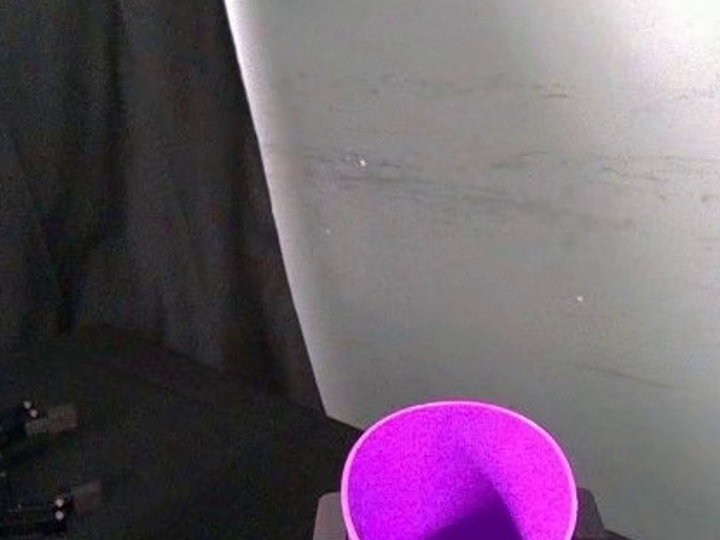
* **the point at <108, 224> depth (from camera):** 38.0 inches
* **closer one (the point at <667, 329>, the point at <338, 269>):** The point at <667, 329>
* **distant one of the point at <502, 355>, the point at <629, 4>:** The point at <502, 355>
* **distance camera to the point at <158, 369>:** 32.5 inches
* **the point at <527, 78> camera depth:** 28.7 inches
